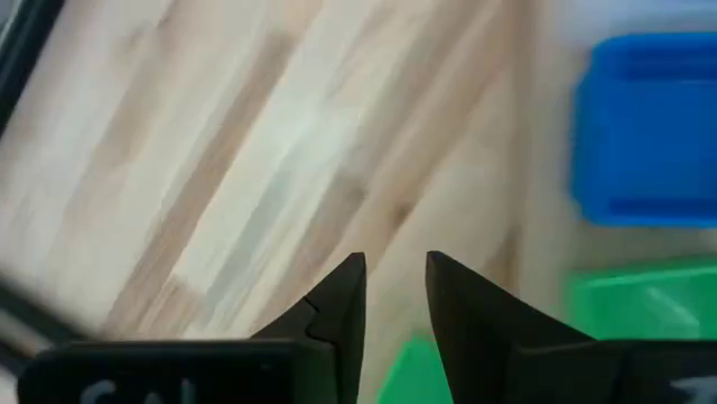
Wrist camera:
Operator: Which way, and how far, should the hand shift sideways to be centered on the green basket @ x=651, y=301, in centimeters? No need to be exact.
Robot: right by 23 centimeters
